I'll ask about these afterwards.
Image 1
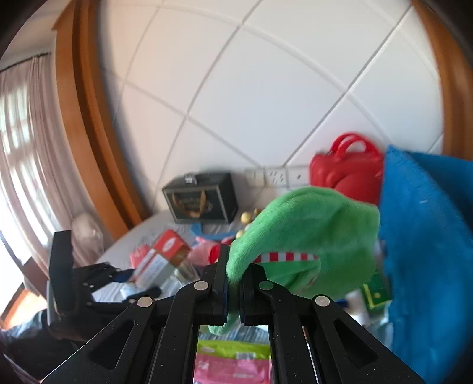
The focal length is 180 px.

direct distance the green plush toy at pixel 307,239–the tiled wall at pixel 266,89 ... 58.0 centimeters
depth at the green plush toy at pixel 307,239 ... 9.9 centimeters
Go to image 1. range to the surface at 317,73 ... 43.0 centimeters
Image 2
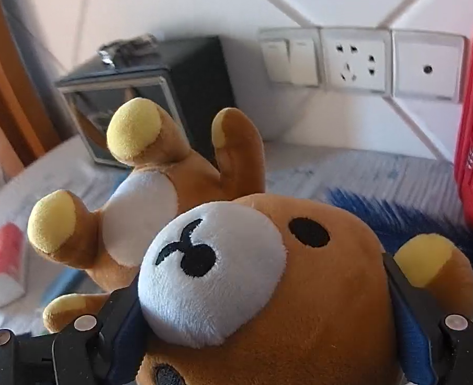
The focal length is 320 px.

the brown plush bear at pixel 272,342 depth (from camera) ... 8.1 centimeters
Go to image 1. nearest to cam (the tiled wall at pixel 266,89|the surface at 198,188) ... the tiled wall at pixel 266,89
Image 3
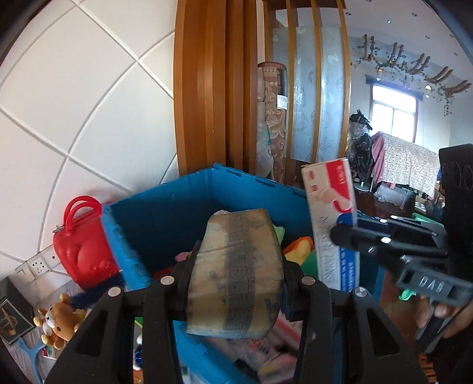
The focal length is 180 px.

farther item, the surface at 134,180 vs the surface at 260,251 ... the surface at 134,180
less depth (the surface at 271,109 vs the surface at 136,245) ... the surface at 136,245
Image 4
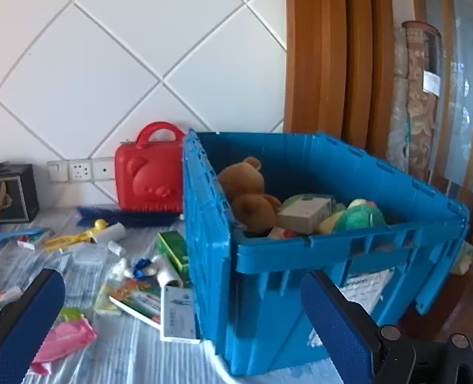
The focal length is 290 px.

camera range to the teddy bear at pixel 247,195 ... 54.8 centimeters
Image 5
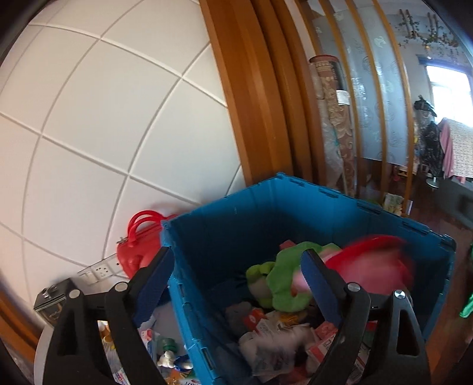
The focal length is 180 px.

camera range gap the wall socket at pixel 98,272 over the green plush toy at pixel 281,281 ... 14.5 centimeters
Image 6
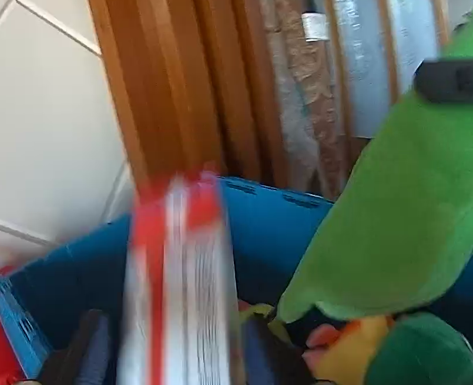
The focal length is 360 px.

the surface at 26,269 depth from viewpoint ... 43.8 centimeters
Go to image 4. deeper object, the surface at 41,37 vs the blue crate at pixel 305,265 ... the surface at 41,37
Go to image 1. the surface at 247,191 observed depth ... 74.5 centimeters
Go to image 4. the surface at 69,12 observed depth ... 67.8 centimeters
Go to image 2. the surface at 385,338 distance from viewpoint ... 8.4 centimeters
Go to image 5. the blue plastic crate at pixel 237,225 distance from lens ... 56.5 centimeters
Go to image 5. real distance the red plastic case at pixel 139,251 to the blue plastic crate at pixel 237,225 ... 33.1 centimeters
